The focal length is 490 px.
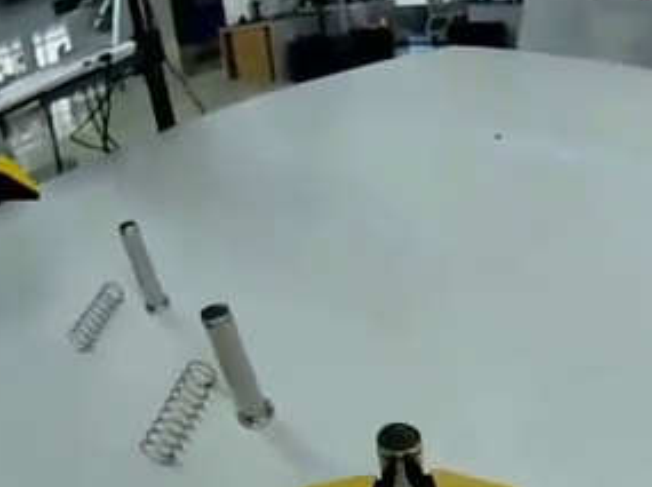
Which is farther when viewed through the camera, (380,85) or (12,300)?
(380,85)

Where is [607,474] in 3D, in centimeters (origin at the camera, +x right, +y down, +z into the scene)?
(10.2, 8.5, 14.2)

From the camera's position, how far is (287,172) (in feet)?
1.548

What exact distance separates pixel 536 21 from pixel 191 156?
0.922m

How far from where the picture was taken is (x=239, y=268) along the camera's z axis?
0.321 meters

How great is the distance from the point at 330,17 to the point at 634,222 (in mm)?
5176

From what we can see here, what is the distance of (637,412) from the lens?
16.2cm

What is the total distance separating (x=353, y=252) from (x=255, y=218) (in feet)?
0.352

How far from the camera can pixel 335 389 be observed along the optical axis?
0.211 metres

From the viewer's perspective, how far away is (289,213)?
1.260ft

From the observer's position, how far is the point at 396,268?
0.950 feet

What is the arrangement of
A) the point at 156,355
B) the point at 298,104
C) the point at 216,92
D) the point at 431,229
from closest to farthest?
the point at 156,355
the point at 431,229
the point at 298,104
the point at 216,92

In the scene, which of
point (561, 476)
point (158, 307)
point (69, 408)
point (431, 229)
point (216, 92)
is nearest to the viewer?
point (561, 476)

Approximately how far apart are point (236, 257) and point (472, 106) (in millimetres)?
424

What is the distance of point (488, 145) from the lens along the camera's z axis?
0.463 metres

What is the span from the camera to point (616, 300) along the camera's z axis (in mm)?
226

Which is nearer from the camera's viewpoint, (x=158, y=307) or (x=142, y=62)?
(x=158, y=307)

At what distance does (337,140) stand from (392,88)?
28.7 centimetres

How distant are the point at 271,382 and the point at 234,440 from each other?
0.119 feet

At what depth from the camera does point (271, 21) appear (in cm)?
475.5

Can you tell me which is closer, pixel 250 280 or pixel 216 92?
pixel 250 280

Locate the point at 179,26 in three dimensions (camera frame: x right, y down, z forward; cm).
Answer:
(-180.1, -258.3, 521.0)

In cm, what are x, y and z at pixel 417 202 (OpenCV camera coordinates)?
(7.0, -3.2, 36.9)
